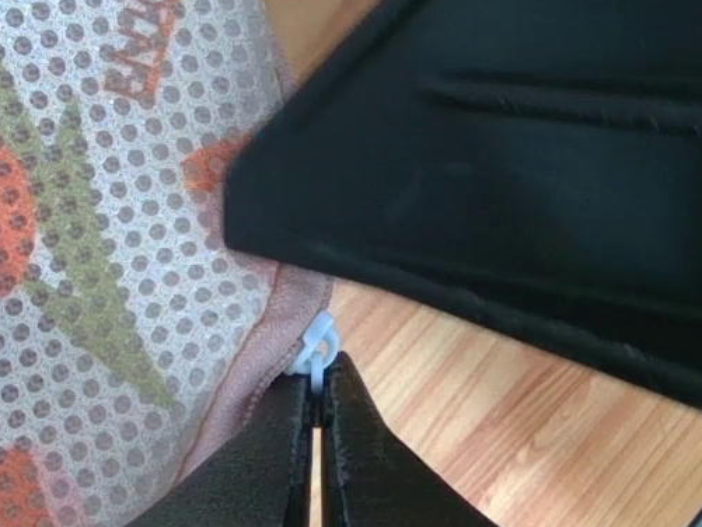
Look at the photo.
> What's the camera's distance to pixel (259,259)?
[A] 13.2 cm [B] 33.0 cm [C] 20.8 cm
A
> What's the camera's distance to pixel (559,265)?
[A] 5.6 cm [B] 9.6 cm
B
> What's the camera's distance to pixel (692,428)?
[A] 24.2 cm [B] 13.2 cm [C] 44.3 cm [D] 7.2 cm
A
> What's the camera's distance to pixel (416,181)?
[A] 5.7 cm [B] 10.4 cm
B
